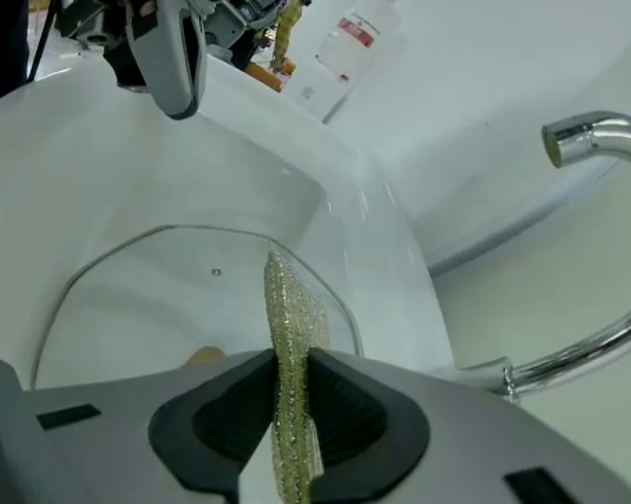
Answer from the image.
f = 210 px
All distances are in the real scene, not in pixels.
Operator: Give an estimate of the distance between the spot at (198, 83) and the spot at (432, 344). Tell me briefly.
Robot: Estimated: 33.8cm.
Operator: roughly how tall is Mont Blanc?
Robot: Mont Blanc is about 4,800 m tall.
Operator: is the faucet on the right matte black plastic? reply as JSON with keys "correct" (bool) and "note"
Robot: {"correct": false, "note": "the faucet is shiny chrome-colored metal, not matte black"}
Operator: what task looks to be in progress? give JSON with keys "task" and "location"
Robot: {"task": "washing or scrubbing dishware", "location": "sink"}
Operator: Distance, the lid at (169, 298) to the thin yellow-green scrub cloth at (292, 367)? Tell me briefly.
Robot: 20.2cm or so.
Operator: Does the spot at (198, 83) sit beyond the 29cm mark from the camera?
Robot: no
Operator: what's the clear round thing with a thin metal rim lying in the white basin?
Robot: It looks like a glass pot lid.
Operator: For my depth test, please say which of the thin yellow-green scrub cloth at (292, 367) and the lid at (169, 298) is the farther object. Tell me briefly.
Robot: The lid, I'd say.
